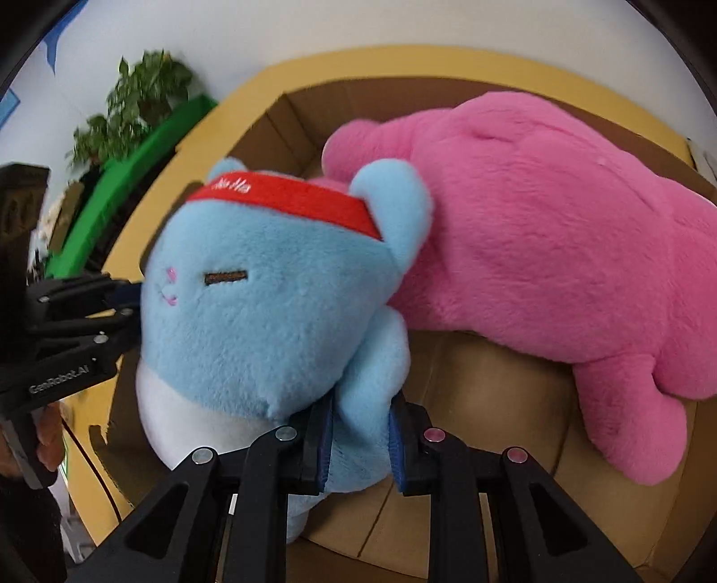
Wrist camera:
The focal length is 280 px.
Give me the depth of point (361,507). I need it in millimetres. No need to be exact. Roughly 129 mm.
How far is point (152,316) from point (361,507) (millimetres)? No need to be exact. I get 144 mm.
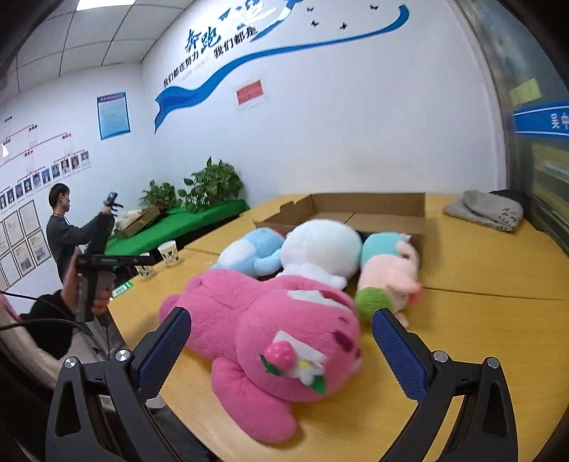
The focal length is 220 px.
Give me the depth of point (334,237). I need it in millimetres. No need to be exact. Roughly 350 mm.
How far is the white plush at (322,251) from the open cardboard box at (358,209) (millimetres)? No need to be exact. I get 440 mm.
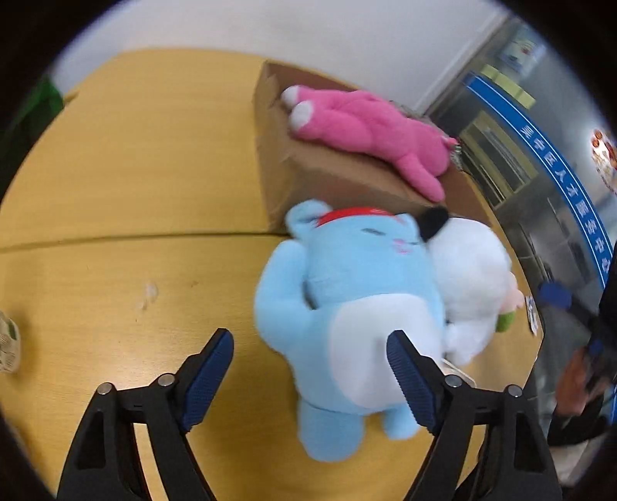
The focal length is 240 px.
Give me the depth of the pink plush at (366,127). I need it in millimetres. No need to be exact. Roughly 328 mm.
How far is the pink plush at (366,127) from the blue plush at (347,289) (millimetres)? No need to be exact. I get 295 mm.
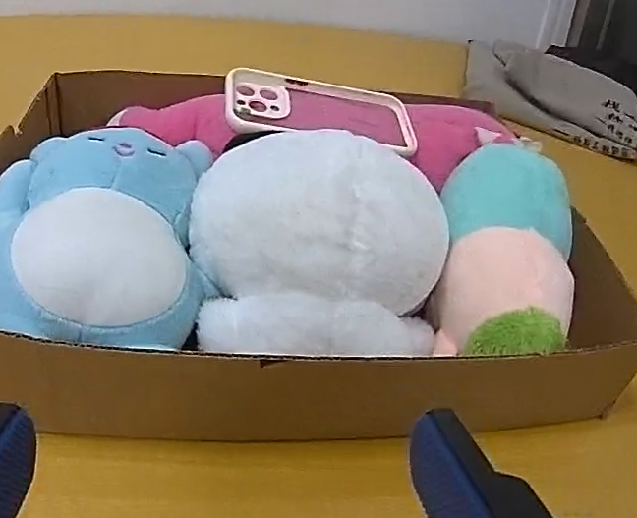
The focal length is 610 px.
Give me the depth of the phone case at (321,106). I need it in millimetres. No need to be exact. Roughly 455 mm.
How far is point (209,239) from the phone case at (321,106) (millimetres)? No need to be exact. I get 171 mm.
